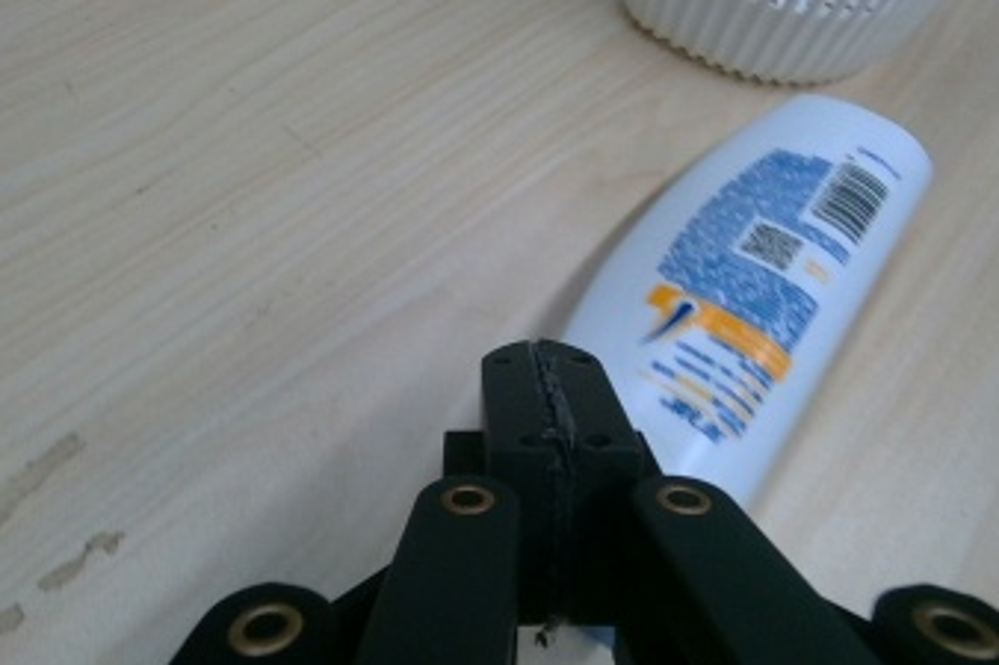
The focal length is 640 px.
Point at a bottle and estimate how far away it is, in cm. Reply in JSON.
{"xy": [725, 297], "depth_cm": 15.0}
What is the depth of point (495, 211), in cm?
20.2
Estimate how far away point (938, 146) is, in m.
0.24
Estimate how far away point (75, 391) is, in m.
0.16
